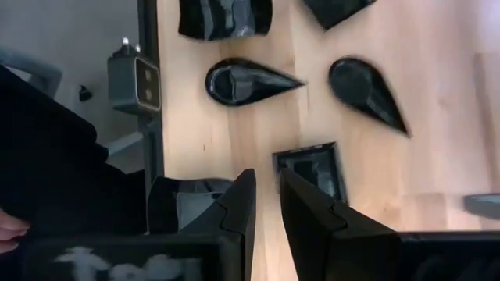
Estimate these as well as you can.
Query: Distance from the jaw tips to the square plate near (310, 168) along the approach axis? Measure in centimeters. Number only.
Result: 12.0
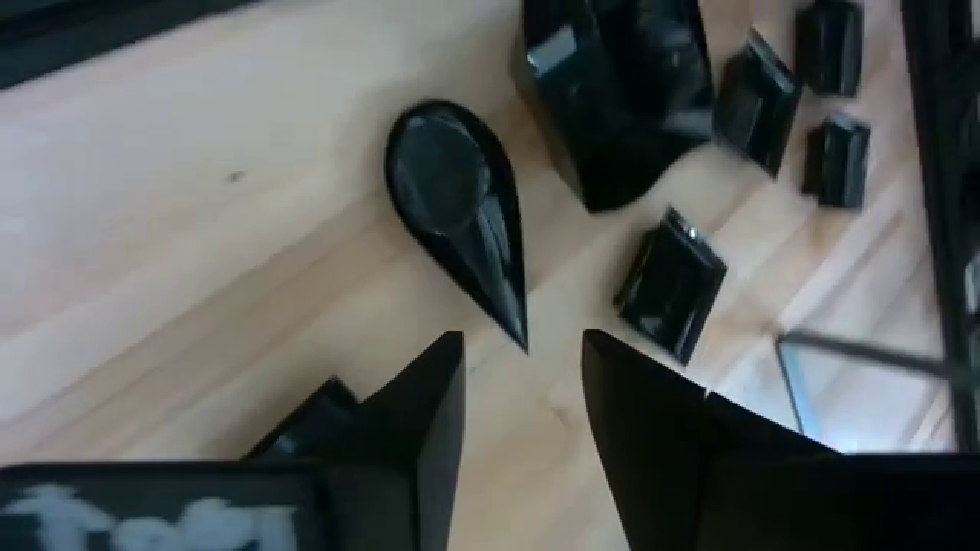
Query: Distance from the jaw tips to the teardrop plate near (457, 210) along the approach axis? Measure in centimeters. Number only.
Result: 8.3
